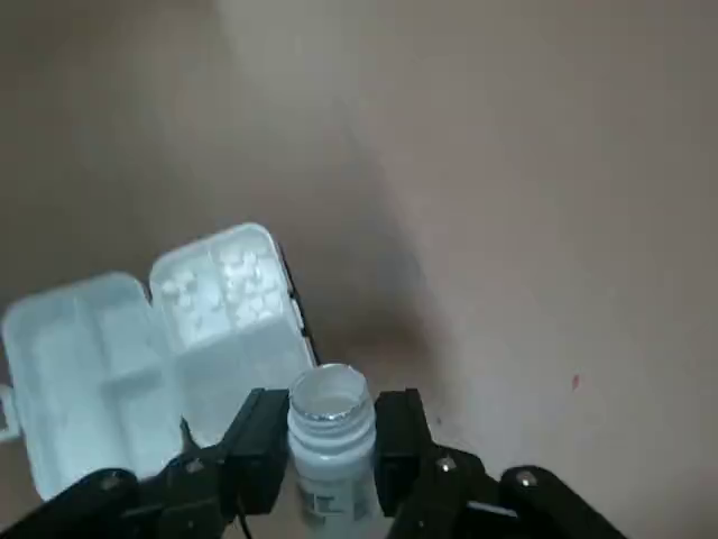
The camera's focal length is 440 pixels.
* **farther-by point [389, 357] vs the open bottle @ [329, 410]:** 12.5 cm
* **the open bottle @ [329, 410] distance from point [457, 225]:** 16.0 cm
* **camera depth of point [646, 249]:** 24.3 cm
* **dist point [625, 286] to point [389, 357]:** 13.8 cm
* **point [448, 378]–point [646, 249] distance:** 13.4 cm
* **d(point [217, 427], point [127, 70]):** 22.5 cm
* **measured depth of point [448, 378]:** 24.0 cm
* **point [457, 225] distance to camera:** 25.0 cm
